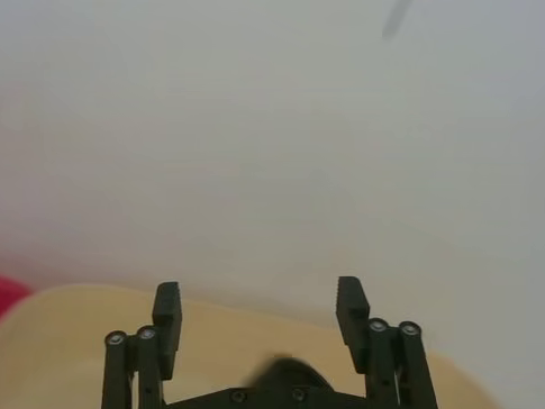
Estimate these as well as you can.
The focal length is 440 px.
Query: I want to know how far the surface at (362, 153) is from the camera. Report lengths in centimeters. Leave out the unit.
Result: 34.5
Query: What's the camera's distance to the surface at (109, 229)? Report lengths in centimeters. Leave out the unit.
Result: 40.1
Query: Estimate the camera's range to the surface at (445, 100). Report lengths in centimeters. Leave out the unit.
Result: 32.2
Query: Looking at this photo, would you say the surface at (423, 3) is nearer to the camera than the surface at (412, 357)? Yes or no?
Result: No.
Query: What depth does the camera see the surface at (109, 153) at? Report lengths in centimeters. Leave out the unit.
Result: 37.3
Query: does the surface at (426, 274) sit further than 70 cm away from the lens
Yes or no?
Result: No.
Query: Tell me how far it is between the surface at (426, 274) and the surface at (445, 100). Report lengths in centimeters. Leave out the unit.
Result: 14.3
